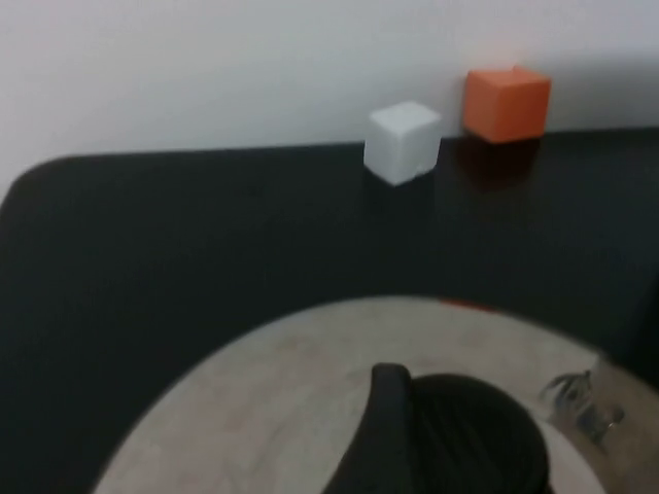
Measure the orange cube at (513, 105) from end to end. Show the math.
Physical size ≈ 4.9 cm
Opposite edges: (464, 101), (547, 108)
Apparent size = √((547 − 464)² + (108 − 101)²) = 83 px
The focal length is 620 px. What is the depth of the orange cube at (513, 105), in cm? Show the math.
Depth = focal length × physical size / apparent size = 620 × 4.9 / 83 = 36.6 cm
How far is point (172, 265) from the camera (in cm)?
28.0
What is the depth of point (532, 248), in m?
0.290
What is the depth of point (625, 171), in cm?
35.0
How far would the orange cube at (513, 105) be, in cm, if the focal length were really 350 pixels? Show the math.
Depth = focal length × physical size / apparent size = 350 × 4.9 / 83 = 20.7 cm
